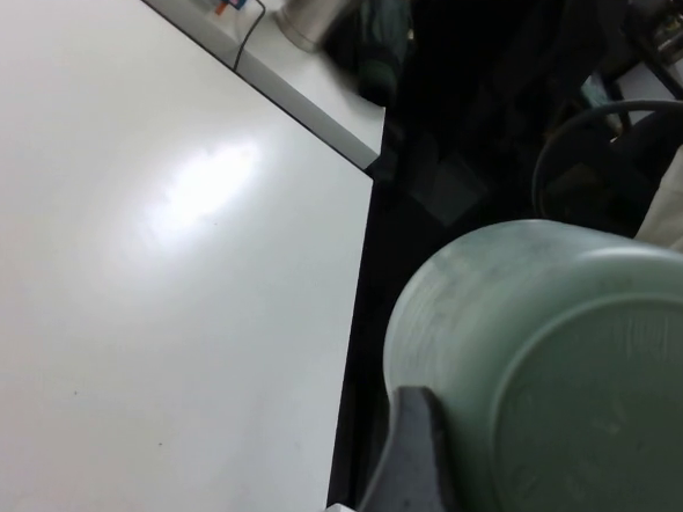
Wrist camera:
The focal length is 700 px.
Q1. What distance separates pixel [58, 300] from the camera (meters)? A rough figure will do. Answer in JSON.
A1. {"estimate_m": 0.55}

Q2. What's the z-distance of pixel [650, 417] from the camera (meters)? A rough figure will do. Answer in JSON.
A2. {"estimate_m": 0.11}

Q3. I'd like to know which is nearer the camera: pixel [122, 93] or pixel [249, 504]. Answer in JSON.
A3. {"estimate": "pixel [249, 504]"}

Q4. Checking: how far is pixel [428, 496] from my camera right now (meters)? A rough figure will do. Answer in JSON.
A4. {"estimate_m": 0.08}

Q5. what is the distance from camera to pixel [215, 144] minus the distance to pixel [152, 409]
[meters] A rough figure will do. Answer in JSON.
A5. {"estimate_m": 0.25}

